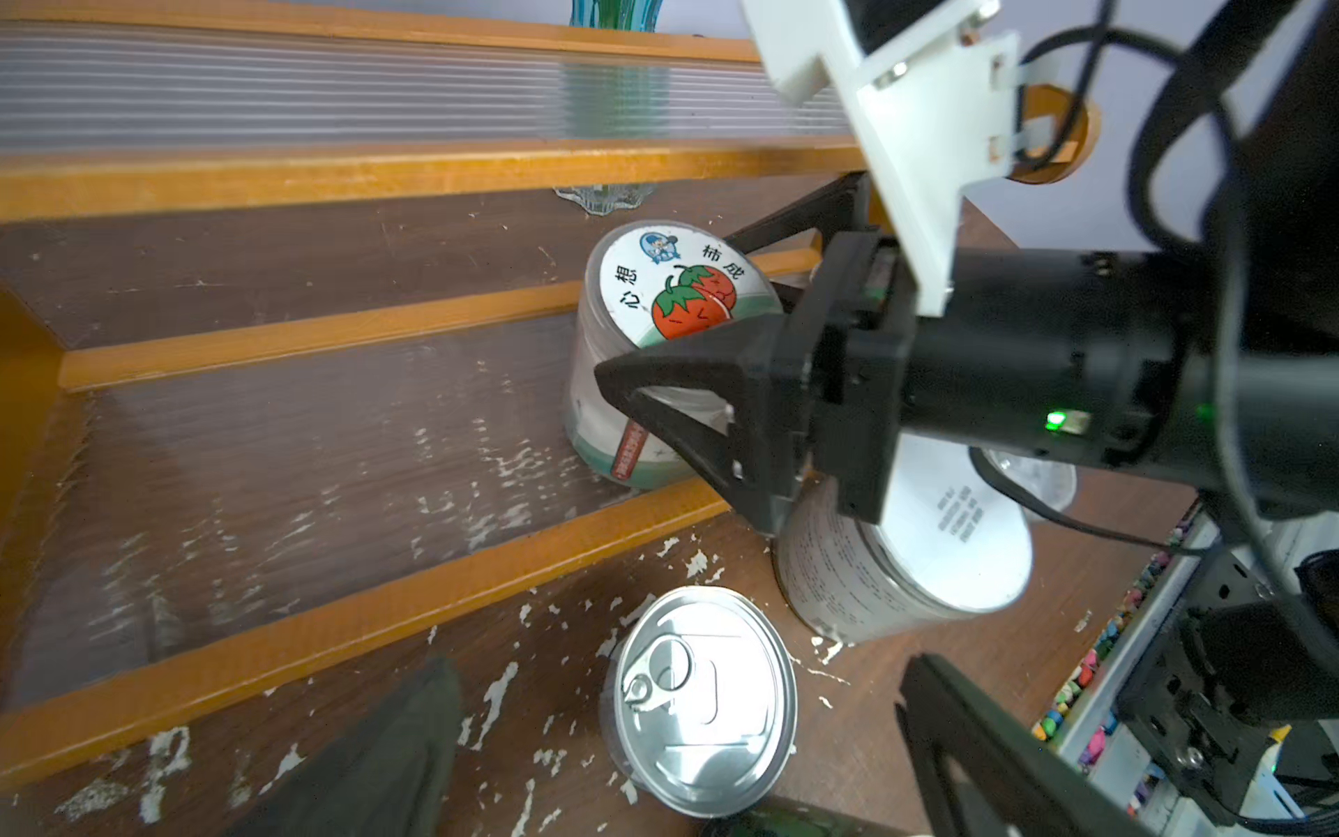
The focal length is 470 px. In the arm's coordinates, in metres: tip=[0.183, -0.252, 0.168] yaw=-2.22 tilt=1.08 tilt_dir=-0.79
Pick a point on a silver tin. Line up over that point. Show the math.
Silver tin: pixel (699, 707)
Where the gripper would land: (606, 712)
Error right in the image ~ 0.035 m
Error up in the image ~ 0.002 m
Image right, in the arm's axes = (cos(yaw), sin(yaw)) = (cos(-2.22), sin(-2.22)) = (-0.605, -0.797)
Image up, in the arm's axes = (-sin(yaw), cos(yaw)) = (0.797, -0.605)
Move = error right * image right + error up * image up = 0.035 * (-0.605, -0.797) + 0.002 * (0.797, -0.605) = (-0.020, -0.029) m
Target = tip + move = (0.183, -0.252) + (-0.020, -0.029) = (0.163, -0.281) m
Length of the move = sqrt((-0.020)**2 + (-0.029)**2) = 0.035 m
Lined up before moving (within 0.02 m)? 0.035 >= 0.02, so no
